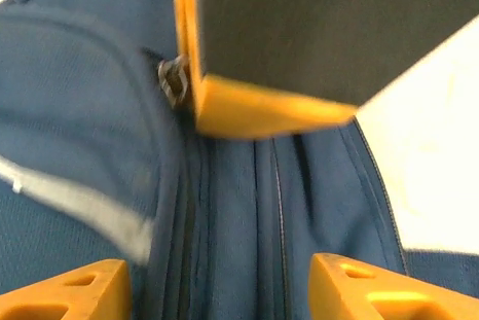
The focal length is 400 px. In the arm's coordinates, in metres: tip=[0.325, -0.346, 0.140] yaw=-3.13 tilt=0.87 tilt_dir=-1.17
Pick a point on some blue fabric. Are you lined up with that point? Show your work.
Blue fabric: at (226, 221)
Going straight down, the gripper lands at: (270, 276)
Gap right in the picture: about -0.012 m
Gap up in the picture: about 0.016 m
Picture right, in the arm's axes = (cos(yaw), sin(yaw)) = (cos(-3.13), sin(-3.13)) = (-1.000, -0.012)
Picture up, in the arm's axes = (-sin(yaw), cos(yaw)) = (0.012, -1.000)
Move = gap right * picture right + gap up * picture up = -0.012 * (-1.000, -0.012) + 0.016 * (0.012, -1.000) = (0.012, -0.016) m
Target = tip + move = (0.325, -0.346) + (0.012, -0.016) = (0.337, -0.362) m
Distance to move = sqrt(0.012^2 + (-0.016)^2) = 0.02000 m
Lined up (within 0.02 m)? 0.02000 >= 0.02, so no
